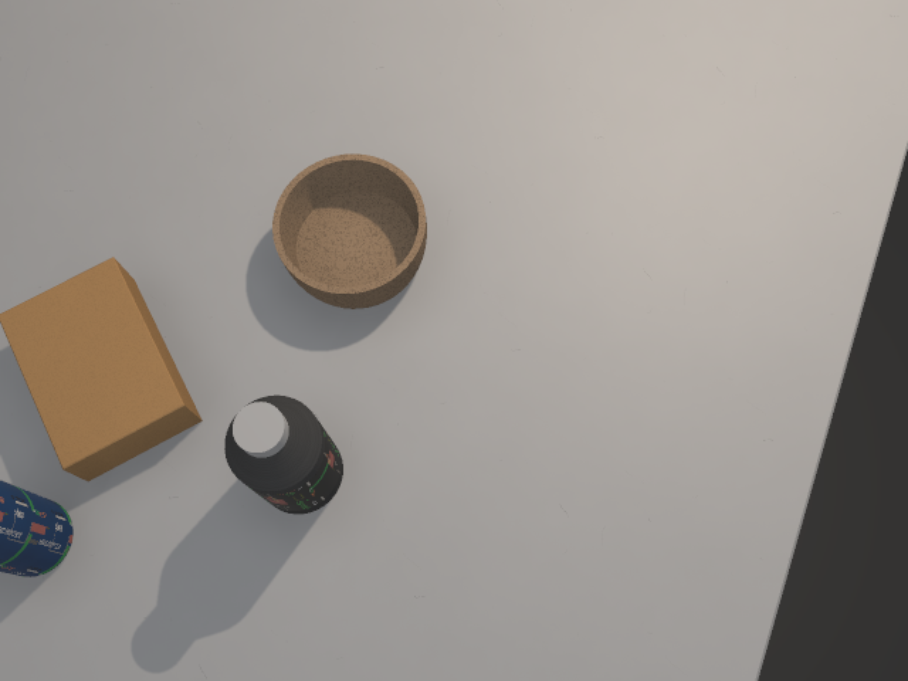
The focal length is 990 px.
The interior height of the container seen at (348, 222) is 40 mm.
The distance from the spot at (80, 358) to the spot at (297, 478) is 194 mm.
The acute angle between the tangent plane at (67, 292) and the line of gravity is 90 deg.
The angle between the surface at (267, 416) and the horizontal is 0 deg.
